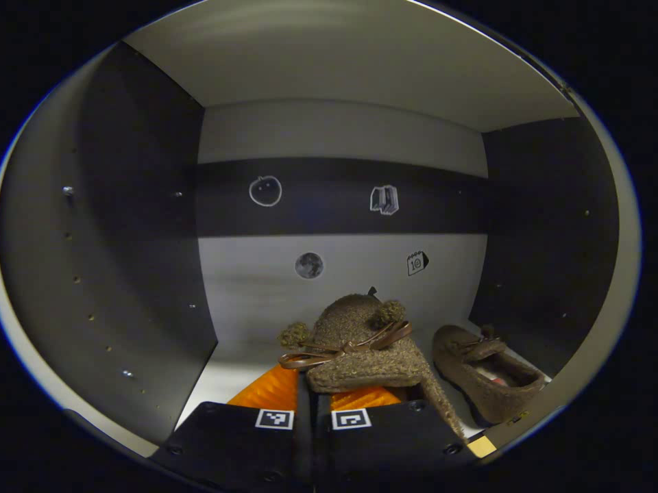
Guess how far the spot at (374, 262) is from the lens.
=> approx. 32.3 centimeters
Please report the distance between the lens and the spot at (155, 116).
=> approx. 12.7 centimeters
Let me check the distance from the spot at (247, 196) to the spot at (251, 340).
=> approx. 26.7 centimeters
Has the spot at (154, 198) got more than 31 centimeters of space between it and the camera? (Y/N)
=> N
